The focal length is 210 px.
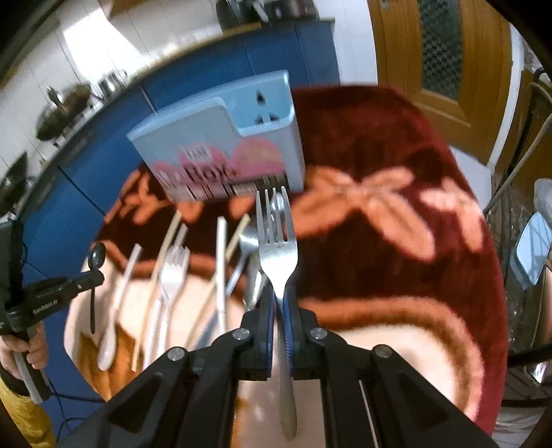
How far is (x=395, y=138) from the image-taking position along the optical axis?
21.9 cm

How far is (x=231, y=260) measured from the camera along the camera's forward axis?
188mm

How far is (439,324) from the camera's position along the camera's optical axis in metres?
0.111

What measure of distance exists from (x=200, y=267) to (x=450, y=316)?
8.72 inches

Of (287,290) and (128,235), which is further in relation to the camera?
(128,235)

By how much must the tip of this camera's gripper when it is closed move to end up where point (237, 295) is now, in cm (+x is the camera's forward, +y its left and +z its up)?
(3.9, 3.3, -0.9)

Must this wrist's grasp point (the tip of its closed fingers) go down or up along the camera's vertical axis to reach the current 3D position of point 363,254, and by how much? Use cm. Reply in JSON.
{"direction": "up", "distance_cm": 2.5}

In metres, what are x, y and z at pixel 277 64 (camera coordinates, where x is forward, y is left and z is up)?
(0.782, -0.006, 0.866)

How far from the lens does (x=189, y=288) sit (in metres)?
0.184

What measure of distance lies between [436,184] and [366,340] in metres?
0.188

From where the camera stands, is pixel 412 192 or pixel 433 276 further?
pixel 412 192

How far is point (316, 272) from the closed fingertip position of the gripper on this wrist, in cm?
4.5

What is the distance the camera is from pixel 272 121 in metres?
0.213

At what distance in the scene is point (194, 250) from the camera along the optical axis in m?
0.206

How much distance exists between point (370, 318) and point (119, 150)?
807 millimetres

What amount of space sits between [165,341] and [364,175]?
0.274 m

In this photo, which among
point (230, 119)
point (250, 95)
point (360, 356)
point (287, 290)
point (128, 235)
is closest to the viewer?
point (360, 356)

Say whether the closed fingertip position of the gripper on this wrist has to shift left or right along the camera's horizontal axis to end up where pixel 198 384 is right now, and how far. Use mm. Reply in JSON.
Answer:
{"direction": "left", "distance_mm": 25}

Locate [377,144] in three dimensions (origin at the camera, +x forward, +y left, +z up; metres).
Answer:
(0.224, -0.125, 0.118)

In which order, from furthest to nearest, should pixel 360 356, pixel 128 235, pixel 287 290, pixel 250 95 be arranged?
1. pixel 128 235
2. pixel 250 95
3. pixel 287 290
4. pixel 360 356

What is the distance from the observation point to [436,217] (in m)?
0.154

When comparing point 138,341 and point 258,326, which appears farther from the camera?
point 138,341

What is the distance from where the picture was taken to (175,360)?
60mm

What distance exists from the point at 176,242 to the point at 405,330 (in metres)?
0.234

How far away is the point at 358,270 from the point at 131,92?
0.798m

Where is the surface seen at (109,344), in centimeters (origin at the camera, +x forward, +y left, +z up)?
(16.7, 19.6, -12.4)

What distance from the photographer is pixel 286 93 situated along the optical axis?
17.3 cm
